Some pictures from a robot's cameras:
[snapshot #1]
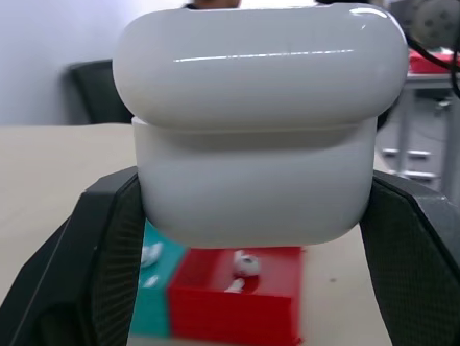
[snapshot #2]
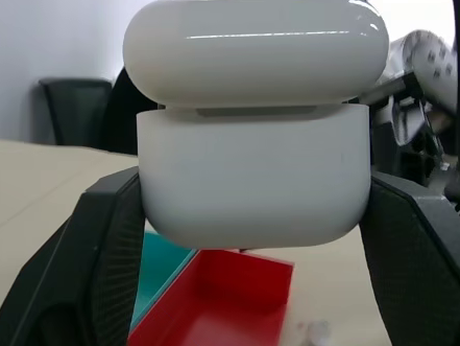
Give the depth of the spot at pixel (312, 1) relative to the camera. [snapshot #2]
Around 7.7 centimetres.
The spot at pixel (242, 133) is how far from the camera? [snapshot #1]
I'd estimate 8.1 centimetres.
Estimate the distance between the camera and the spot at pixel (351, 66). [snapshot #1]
The depth is 7.1 centimetres.
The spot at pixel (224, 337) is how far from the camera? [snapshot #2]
That's 28.8 centimetres.
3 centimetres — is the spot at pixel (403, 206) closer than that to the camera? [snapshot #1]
no
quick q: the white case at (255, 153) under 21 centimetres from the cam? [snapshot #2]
yes
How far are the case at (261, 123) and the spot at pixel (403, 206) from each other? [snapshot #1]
3.0 centimetres
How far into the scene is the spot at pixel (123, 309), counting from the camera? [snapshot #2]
7.6 centimetres.
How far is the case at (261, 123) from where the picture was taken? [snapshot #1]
About 7.6 centimetres.
